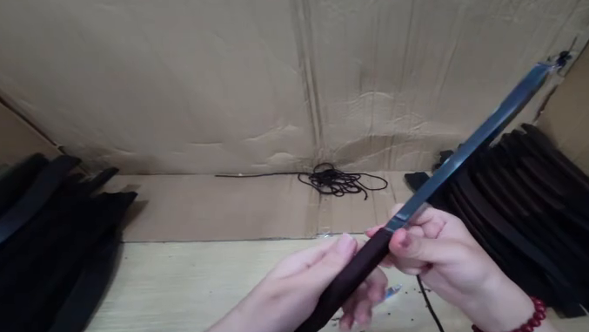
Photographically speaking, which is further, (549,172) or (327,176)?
(327,176)

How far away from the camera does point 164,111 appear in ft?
1.946

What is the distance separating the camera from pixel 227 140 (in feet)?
1.992

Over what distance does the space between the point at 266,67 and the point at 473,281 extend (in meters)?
0.482

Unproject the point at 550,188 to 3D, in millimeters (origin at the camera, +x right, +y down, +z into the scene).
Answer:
(363, 31, 314)

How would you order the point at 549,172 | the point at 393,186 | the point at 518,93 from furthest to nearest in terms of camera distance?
the point at 393,186, the point at 549,172, the point at 518,93

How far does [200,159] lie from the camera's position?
644 millimetres

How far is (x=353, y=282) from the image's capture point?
14.9cm

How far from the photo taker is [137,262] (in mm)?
449

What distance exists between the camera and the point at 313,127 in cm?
55.4

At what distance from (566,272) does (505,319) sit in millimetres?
199

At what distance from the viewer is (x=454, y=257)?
142 mm

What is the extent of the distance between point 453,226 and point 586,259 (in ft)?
0.805

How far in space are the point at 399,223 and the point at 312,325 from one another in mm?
111

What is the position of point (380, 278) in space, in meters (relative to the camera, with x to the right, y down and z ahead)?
(0.055, 0.100, 0.163)

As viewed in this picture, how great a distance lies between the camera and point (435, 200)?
1.480 ft

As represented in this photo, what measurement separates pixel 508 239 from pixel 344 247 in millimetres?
302

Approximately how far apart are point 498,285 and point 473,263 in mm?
35

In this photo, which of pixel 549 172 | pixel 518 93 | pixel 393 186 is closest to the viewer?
pixel 518 93

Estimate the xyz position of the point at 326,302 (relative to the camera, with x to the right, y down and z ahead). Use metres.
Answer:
(0.017, 0.111, 0.152)

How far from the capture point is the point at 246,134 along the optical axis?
1.936ft

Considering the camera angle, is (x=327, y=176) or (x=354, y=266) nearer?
(x=354, y=266)
